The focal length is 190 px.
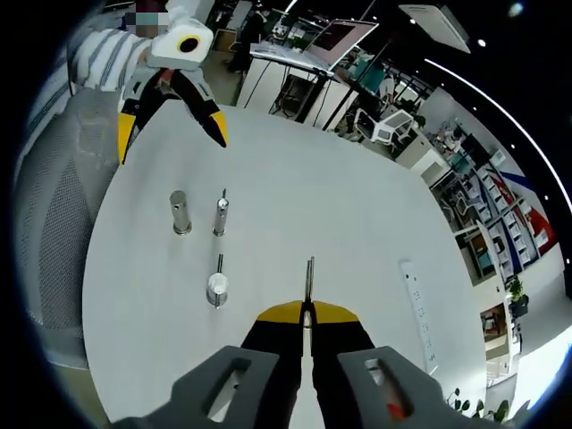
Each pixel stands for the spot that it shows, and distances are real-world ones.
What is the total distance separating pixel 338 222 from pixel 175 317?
30.6 centimetres

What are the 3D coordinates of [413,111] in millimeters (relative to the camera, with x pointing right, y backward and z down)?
(3262, -4009, -3070)

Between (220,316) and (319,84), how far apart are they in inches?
32.82

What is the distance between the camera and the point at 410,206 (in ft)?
1.84

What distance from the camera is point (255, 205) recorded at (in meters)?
0.29

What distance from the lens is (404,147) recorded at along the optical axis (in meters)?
2.97

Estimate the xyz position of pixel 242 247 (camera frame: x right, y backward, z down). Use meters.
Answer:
(-0.074, -0.245, 0.037)

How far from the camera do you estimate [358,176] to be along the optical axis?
49.5 centimetres

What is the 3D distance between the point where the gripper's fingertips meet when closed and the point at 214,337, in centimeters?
12.6

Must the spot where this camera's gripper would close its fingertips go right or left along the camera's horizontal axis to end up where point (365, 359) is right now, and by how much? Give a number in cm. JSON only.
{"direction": "right", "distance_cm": 2.1}

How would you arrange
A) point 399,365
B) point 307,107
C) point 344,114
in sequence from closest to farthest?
1. point 399,365
2. point 307,107
3. point 344,114

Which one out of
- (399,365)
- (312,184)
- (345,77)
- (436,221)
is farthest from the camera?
(345,77)

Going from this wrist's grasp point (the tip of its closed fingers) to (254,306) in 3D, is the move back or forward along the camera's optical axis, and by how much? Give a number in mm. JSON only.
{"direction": "forward", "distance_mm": 84}

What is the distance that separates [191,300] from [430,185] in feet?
13.35

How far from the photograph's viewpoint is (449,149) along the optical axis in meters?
2.88

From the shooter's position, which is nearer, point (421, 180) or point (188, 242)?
point (188, 242)

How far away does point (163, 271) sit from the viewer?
179 millimetres

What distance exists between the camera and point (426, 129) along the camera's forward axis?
386.9 centimetres

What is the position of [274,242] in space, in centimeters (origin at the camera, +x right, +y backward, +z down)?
(-3.4, -27.2, 3.3)

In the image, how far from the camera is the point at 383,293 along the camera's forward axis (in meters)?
0.31

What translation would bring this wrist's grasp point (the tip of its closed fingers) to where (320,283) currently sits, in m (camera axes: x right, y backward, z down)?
(0.028, -0.140, 0.032)

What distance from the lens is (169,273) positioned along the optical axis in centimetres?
18.1

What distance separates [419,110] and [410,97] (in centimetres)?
44.6

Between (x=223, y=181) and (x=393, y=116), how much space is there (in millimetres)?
2138

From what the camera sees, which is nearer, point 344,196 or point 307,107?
point 344,196

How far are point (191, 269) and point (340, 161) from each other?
44.0 cm

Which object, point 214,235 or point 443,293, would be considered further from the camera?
point 443,293
